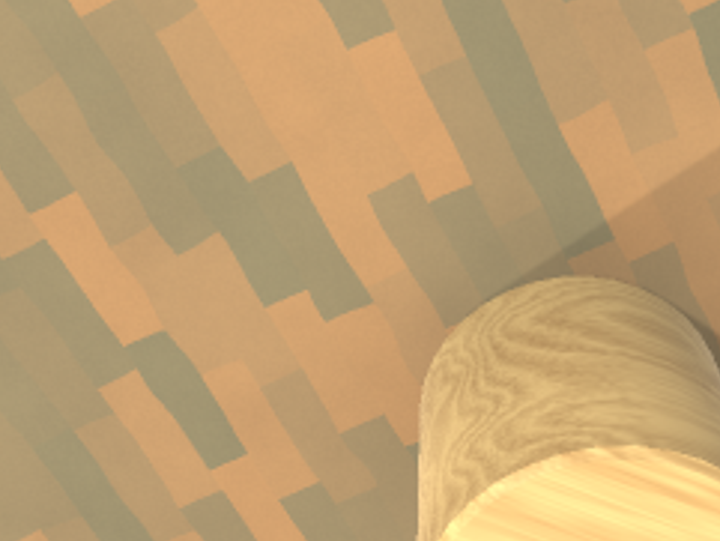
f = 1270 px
Estimate how far the spot at pixel (153,530) lies from the cylinder near (593,503) in the physical scene. Use a full sentence. -> A string stretched from the cylinder near (593,503) to the spot at pixel (153,530) would measure 11.6 centimeters.
What's the depth to the cylinder near (593,503)? Use a full sentence. -> The z-distance from the camera to the cylinder near (593,503) is 18.8 centimeters.
Depth of the spot at pixel (365,249) from the viewer? Use a full sentence. -> The estimated depth of the spot at pixel (365,249) from the camera is 24.3 centimeters.
Which is closer to the camera if you compare the spot at pixel (634,1) and the spot at pixel (153,530)? Use a full sentence. -> Between the spot at pixel (634,1) and the spot at pixel (153,530), the one that comes first in depth is the spot at pixel (634,1).
Guess how far the spot at pixel (327,372) is from the lens. Use a full sentence. -> Looking through the camera, the spot at pixel (327,372) is about 25.5 centimeters away.
